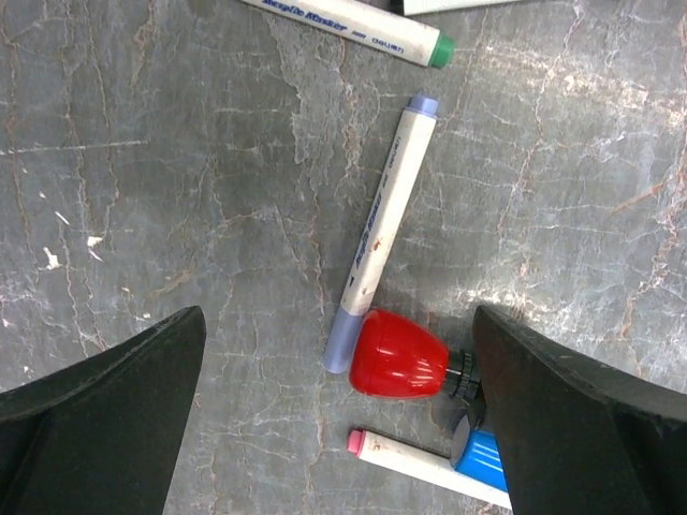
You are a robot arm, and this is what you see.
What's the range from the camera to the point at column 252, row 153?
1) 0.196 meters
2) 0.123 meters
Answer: 1) 0.196 meters
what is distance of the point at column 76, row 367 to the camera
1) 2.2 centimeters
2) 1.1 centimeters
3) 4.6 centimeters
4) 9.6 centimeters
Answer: 4) 9.6 centimeters
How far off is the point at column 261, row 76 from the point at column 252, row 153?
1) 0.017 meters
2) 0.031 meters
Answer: 2) 0.031 meters
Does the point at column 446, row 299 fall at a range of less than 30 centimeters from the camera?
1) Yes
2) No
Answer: 1) Yes
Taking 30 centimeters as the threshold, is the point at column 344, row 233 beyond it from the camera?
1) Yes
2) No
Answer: 2) No
